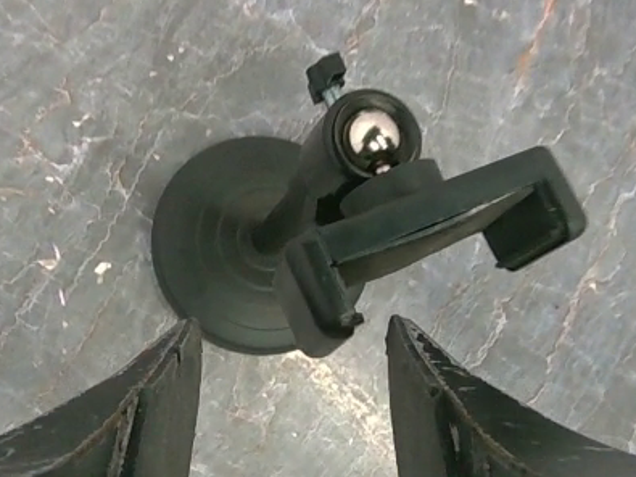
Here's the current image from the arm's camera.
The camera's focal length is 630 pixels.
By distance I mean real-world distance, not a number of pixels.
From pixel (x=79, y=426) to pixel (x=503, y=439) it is 5.6 cm.
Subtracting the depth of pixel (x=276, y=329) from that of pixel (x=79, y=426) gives -22.8 cm.
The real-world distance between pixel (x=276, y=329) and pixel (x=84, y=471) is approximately 24.4 cm.
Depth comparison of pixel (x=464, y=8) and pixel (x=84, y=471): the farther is pixel (x=464, y=8).
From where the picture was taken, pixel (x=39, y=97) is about 31.5 cm away.
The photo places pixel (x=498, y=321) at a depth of 35.6 cm.
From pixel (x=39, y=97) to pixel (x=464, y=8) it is 25.0 cm.
